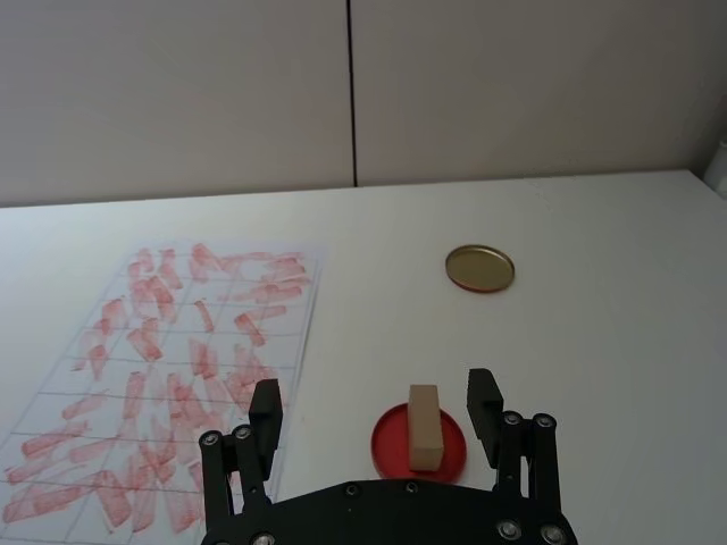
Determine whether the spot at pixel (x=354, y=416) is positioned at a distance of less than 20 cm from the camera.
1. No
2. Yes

1

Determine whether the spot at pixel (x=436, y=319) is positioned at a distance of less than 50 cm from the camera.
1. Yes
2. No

1

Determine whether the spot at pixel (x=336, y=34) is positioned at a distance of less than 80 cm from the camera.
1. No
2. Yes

2

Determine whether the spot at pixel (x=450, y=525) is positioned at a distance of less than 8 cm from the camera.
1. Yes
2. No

2

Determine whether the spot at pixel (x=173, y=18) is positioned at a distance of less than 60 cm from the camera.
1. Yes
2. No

1

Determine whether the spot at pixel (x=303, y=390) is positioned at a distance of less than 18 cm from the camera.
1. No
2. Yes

1

